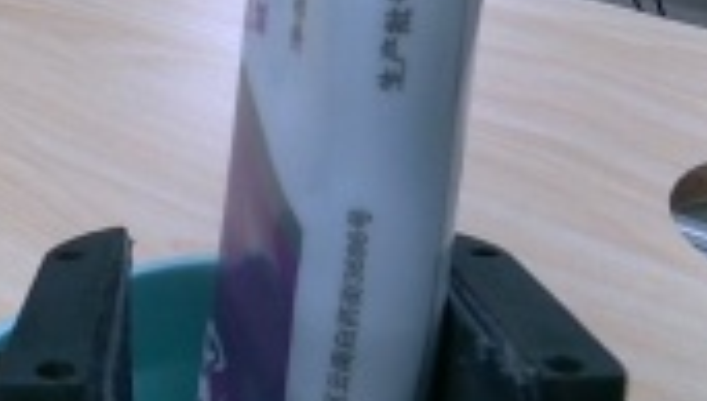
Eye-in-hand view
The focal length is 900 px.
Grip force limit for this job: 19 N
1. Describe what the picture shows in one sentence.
A white and purple tube-like container with Chinese text stands between two black gripper jaws, with a teal object behind it on a light wood-grain surface.
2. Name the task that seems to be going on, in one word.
Grasping
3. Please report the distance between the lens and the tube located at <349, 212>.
That's 7.0 cm.
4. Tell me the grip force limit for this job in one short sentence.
The grip force limit is 19 N.
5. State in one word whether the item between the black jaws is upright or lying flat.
Upright
